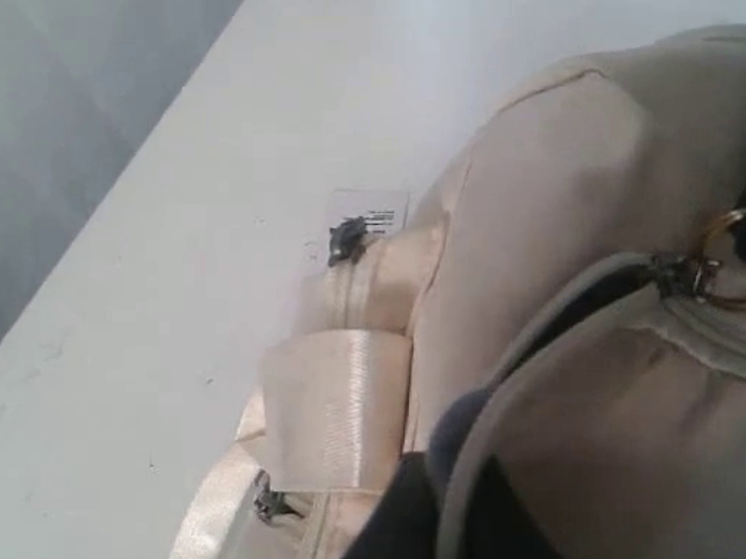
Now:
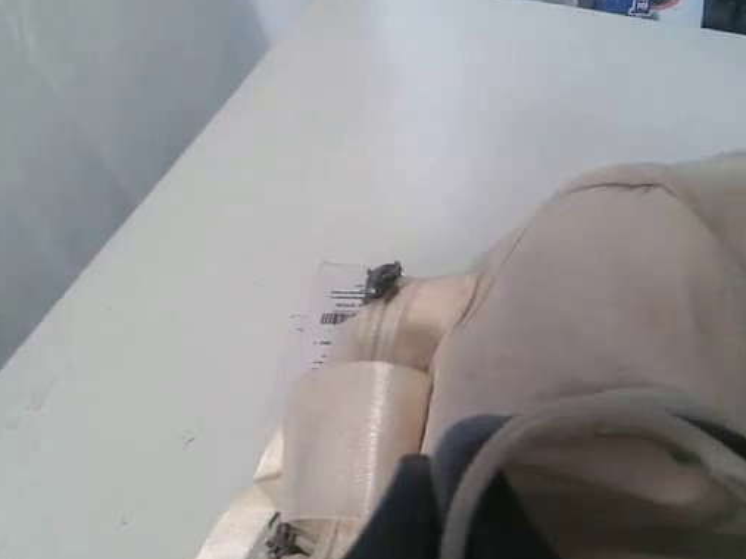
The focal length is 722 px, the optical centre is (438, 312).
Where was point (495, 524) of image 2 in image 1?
on the gripper
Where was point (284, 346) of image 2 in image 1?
[297, 279]
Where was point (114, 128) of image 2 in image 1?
[103, 66]
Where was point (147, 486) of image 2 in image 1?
[171, 427]
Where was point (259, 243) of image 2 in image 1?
[263, 175]
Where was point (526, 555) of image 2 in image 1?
on the gripper
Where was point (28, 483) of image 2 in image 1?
[52, 432]
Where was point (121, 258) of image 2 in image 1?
[124, 201]
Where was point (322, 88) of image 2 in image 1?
[317, 8]
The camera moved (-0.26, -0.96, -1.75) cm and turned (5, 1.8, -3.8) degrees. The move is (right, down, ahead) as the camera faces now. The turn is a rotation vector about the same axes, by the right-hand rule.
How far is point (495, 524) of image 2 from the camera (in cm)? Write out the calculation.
In image 1: it moves with the camera, so can't triangulate
Estimated depth ~ 9.1 cm
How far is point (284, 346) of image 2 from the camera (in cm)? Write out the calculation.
In image 1: (297, 279)
Lens distortion: small
Without the rotation = (297, 279) rotated by (-5, -1.8, 3.8) degrees = (274, 332)
Parallax in y = 332 - 346 = -14 px
Pixels from centre = 332 - 312 = 20 px
Depth = (focal length * move down - pixels from centre * move ahead) / parallax = (722 * (-0.96) - 20 * (-1.75)) / (-14) = (-693.12 - (-35)) / (-14) = -658.12 / (-14) = 47.0 cm
